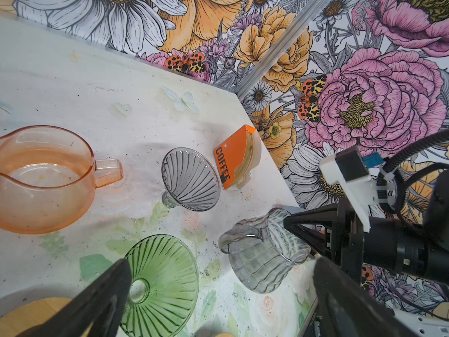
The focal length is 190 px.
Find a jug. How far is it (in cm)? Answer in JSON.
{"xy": [44, 176], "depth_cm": 25.5}
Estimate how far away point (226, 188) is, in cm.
46.9
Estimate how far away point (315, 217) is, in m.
0.271
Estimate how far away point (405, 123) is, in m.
0.543
